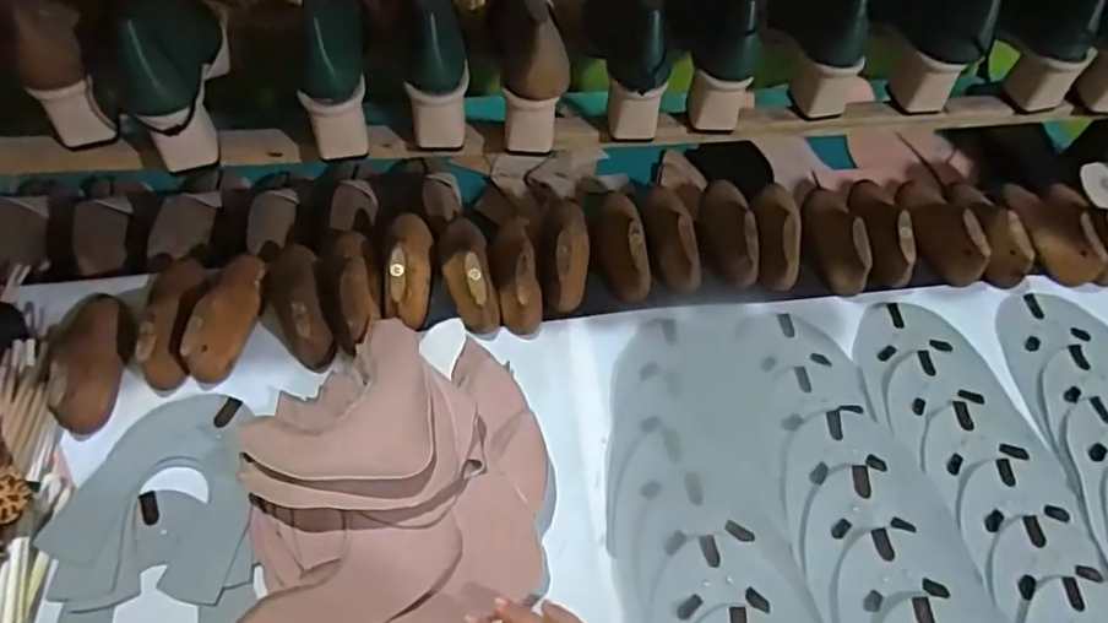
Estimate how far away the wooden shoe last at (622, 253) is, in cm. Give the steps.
Edges: (612, 192), (629, 303)
Real size ≈ 11.5 cm
Size in the image = √((629 − 612)² + (303 − 192)²) = 112 px
Focal length ≈ 690 px
Depth = focal length × real size ÷ size in the image = 690 × 11.5 ÷ 112 = 70.8 cm
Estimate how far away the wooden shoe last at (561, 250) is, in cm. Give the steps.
Edges: (564, 199), (564, 314)
Real size ≈ 11.8 cm
Size in the image = 314 − 199 = 115 px
Depth = focal length × real size ÷ size in the image = 690 × 11.8 ÷ 115 = 70.8 cm
